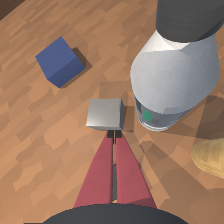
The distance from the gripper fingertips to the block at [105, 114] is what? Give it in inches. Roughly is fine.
2 inches
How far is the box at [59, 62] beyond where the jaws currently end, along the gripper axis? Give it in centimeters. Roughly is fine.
14 centimeters
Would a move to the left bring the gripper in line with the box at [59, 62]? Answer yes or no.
Yes
